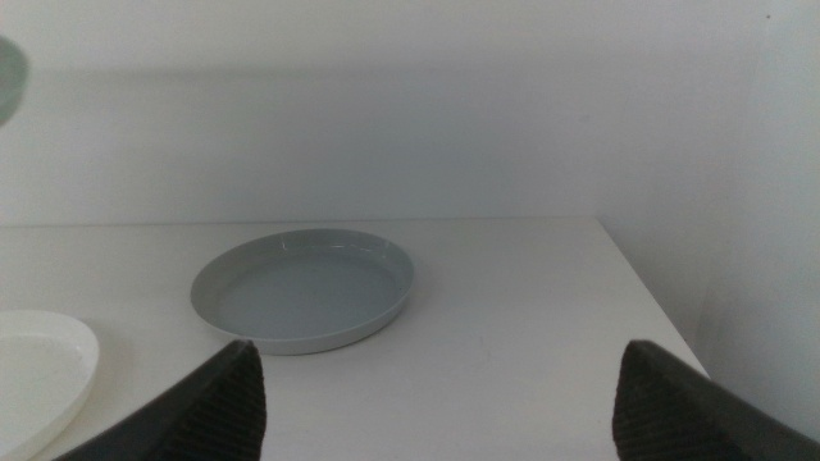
(1) How much lateral travel brings the tool tip in line with the grey bowl @ (305, 288)? I need it in centimetres. A rough figure will do. Say it as you would aloud.
Solution: Ten centimetres to the left.
(2) Find the distance between the grey bowl @ (305, 288) and the camera. I need it in centimetres. A rough figure will do. Say it as you would aloud.
Solution: Fifty-one centimetres.
